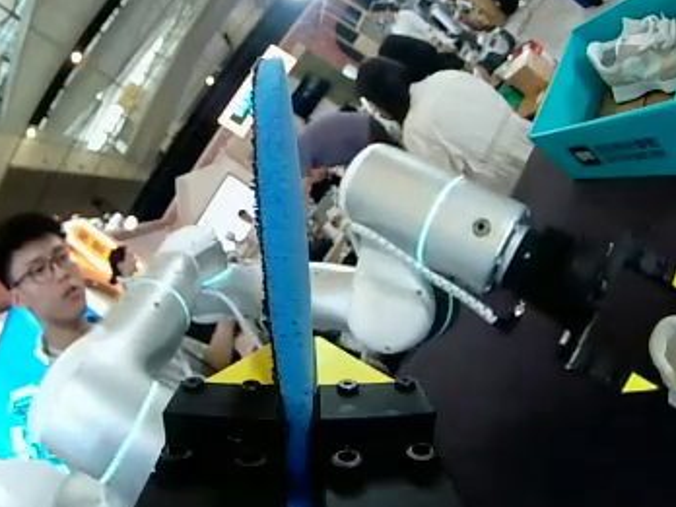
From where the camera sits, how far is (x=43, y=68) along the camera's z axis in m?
3.99

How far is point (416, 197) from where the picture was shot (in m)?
0.38

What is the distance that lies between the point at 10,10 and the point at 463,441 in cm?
533.2

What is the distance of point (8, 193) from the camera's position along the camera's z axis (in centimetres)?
442.2

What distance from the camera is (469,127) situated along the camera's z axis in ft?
4.00

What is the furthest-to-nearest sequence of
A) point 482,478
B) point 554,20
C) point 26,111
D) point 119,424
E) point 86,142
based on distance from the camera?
point 86,142, point 26,111, point 554,20, point 482,478, point 119,424

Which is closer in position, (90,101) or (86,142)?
(90,101)

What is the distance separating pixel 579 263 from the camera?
0.29 meters

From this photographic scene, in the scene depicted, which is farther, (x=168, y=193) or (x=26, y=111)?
(x=168, y=193)

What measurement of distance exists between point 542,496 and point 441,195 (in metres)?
0.41

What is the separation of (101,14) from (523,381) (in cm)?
629.4

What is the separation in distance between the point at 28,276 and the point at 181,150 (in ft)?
24.05

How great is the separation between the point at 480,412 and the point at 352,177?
18.57 inches

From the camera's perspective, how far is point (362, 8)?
599.7cm

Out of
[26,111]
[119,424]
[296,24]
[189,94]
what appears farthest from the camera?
[189,94]

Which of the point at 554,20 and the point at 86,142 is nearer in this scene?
the point at 554,20

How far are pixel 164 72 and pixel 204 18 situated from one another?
1202mm

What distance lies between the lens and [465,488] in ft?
1.78

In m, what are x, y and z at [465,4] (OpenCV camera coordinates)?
(1.695, -3.051, 4.300)

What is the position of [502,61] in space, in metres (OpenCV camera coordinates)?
(1.731, -1.888, 3.616)

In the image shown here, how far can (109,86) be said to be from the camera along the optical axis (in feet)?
18.04

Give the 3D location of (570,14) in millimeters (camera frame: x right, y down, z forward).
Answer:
(2091, -1948, 2686)

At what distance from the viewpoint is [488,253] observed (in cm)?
34.6
